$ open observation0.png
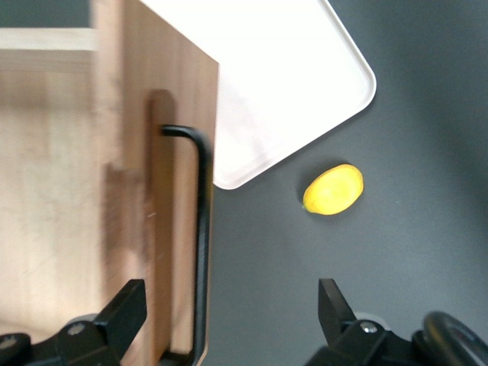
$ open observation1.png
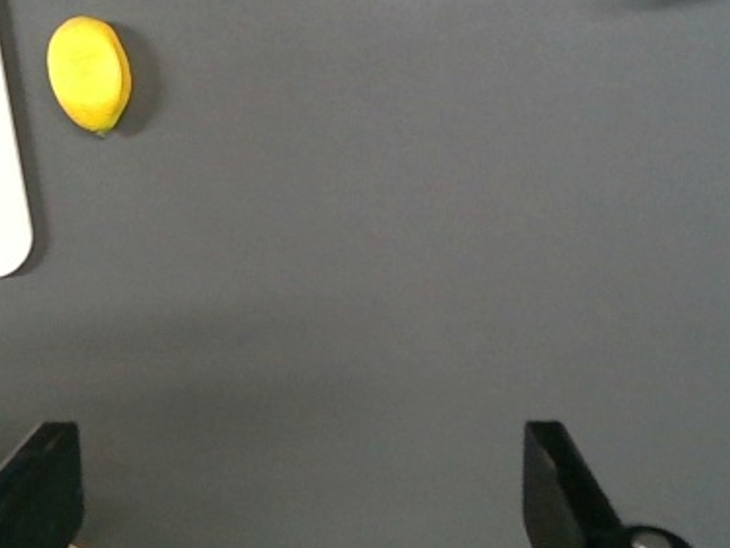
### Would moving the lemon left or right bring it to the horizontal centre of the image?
right

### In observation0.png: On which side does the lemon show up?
right

